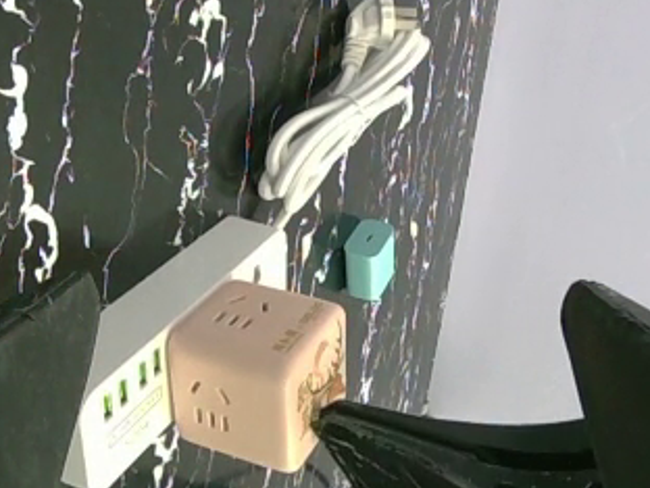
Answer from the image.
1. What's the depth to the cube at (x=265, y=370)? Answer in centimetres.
31.6 cm
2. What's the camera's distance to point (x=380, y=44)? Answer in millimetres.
492 mm
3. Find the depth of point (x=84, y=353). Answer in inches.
5.7 in
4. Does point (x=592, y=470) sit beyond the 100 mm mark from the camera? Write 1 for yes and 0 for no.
1
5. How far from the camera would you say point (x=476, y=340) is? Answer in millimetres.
983 mm
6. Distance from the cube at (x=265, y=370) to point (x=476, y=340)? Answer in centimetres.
70.1 cm
